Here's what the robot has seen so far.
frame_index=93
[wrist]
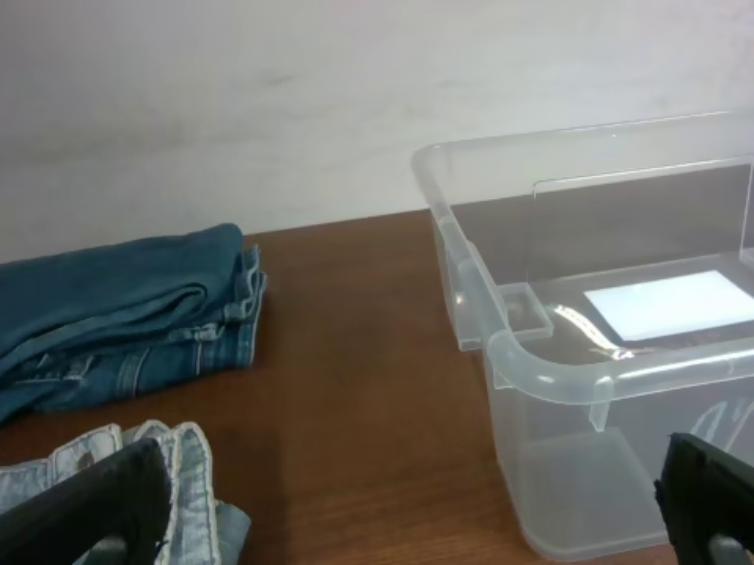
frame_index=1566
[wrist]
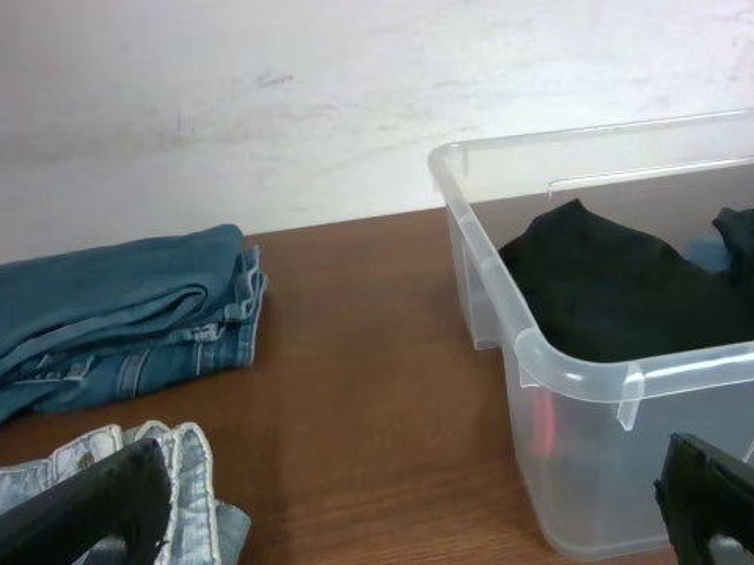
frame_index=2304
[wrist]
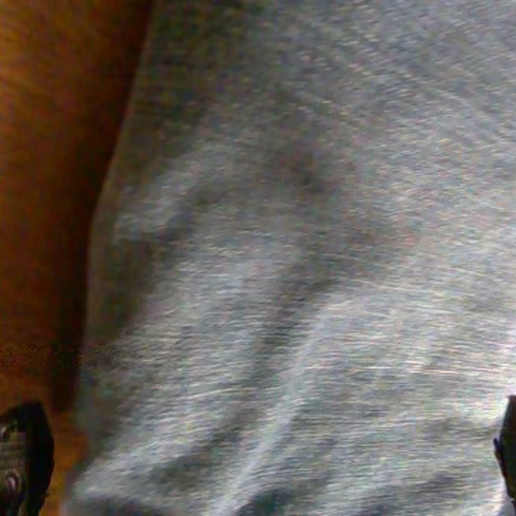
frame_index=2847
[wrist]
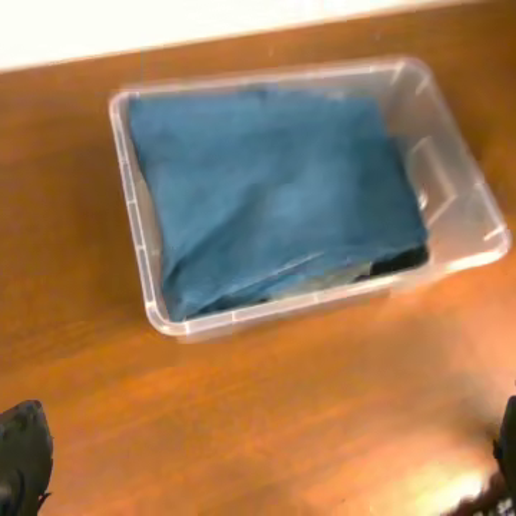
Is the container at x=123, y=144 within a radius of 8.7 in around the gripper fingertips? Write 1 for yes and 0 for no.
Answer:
0
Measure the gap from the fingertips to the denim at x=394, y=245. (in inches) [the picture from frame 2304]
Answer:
Approx. 1.9 in
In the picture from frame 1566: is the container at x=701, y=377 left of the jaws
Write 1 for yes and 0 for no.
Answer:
0
